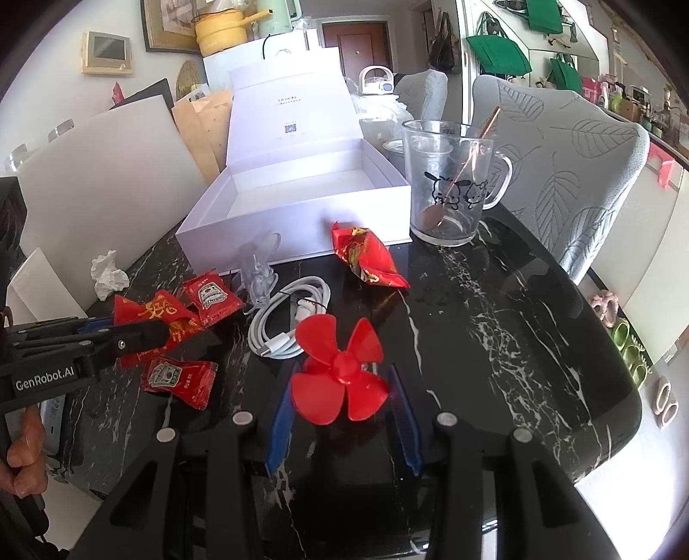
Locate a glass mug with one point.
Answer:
(452, 181)

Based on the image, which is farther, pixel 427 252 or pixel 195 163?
pixel 195 163

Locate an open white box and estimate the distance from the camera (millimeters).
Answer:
(302,203), 209 millimeters

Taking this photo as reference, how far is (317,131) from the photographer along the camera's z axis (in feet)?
1.191

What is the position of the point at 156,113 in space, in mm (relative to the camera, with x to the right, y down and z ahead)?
(-324, -320, 288)

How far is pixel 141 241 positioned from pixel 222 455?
397mm

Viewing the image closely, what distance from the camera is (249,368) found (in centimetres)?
17.2

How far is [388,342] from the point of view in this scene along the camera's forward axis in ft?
0.575

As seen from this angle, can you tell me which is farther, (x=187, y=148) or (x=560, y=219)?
(x=187, y=148)

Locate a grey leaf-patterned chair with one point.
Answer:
(559, 163)

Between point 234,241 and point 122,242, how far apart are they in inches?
9.20

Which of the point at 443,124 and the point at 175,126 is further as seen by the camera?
the point at 175,126

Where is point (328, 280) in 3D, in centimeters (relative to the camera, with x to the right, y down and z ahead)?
(-1.2, -1.5, 22.5)

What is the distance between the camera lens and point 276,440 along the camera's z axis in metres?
0.070

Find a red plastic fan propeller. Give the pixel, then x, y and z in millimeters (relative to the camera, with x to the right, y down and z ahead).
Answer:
(339,365), at (-1, 28, 108)

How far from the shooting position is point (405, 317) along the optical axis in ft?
0.618

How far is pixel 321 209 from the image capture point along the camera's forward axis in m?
0.216

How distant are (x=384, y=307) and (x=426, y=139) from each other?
0.134m

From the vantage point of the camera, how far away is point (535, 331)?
0.531ft

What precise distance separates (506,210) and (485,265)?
0.446ft

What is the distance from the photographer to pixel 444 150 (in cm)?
16.5
